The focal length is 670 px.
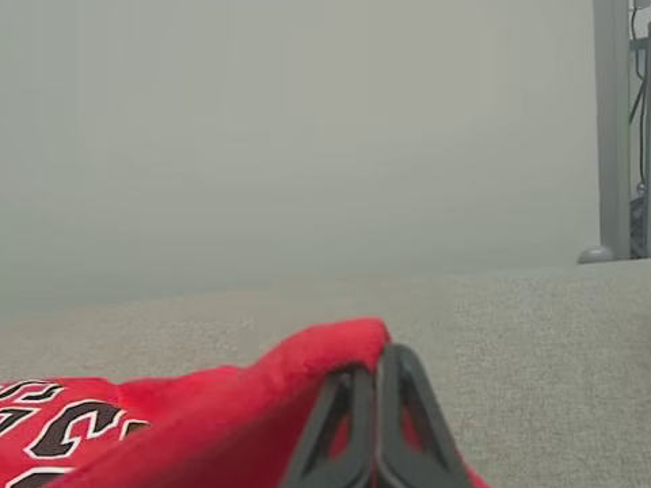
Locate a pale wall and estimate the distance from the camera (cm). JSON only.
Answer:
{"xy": [176, 11], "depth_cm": 73.8}

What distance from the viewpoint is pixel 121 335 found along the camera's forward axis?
0.49m

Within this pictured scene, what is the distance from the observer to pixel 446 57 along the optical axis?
692 mm

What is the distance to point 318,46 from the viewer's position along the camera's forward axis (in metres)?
0.72

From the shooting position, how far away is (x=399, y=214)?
77.6 cm

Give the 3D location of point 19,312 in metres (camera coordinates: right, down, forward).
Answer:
(-0.436, 0.100, 0.981)

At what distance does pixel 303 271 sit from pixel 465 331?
45.3 centimetres

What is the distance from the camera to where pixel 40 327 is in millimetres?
539

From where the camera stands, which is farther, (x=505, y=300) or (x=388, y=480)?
(x=505, y=300)

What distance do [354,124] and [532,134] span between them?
0.19 metres

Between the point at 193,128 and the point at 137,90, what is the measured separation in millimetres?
73

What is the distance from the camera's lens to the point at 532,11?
2.149 feet

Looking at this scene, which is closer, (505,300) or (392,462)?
(392,462)

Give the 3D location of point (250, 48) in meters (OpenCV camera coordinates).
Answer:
(-0.078, -0.205, 0.735)

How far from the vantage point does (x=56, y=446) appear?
305 mm

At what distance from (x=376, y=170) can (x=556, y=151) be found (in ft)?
0.64

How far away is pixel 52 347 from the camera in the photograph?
0.49 m

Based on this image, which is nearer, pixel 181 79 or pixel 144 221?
pixel 181 79
